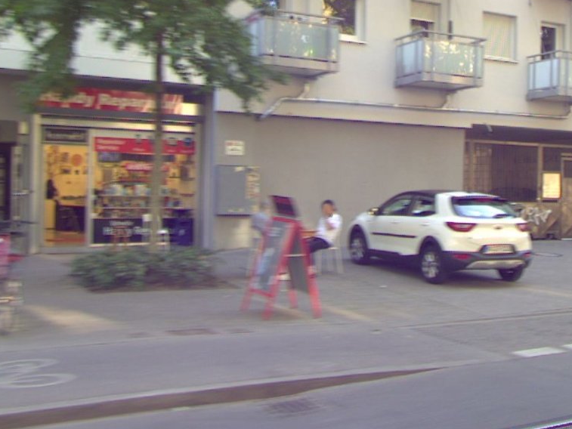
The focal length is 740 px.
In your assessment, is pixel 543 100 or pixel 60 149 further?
pixel 60 149

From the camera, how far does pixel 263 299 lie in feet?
31.6

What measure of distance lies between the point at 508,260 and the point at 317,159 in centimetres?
644

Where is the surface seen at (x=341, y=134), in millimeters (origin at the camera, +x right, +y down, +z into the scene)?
(1341, -1810, 17456)

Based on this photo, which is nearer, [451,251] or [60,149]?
[451,251]

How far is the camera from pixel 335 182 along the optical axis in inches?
688

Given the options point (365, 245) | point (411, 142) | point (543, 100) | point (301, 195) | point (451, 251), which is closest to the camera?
point (451, 251)

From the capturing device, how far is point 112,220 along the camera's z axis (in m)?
15.9

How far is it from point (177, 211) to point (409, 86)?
6228 millimetres

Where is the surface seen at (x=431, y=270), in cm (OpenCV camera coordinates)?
(236, 87, 1191)

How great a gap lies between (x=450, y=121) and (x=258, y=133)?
5.33 meters

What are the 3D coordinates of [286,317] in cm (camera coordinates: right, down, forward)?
(1, 113, 859)

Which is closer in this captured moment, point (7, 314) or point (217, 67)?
point (7, 314)

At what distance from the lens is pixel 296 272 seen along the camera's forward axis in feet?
29.8

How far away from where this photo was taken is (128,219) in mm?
16548

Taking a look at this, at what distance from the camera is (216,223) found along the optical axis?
642 inches

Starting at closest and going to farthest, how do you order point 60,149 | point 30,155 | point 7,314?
point 7,314 < point 30,155 < point 60,149

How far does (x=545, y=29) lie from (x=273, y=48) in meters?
9.26

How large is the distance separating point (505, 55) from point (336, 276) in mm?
10225

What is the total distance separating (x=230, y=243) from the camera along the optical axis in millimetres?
16223

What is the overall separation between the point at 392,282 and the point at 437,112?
7920 mm

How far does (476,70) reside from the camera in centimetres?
1725

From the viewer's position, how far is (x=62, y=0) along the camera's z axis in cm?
1011
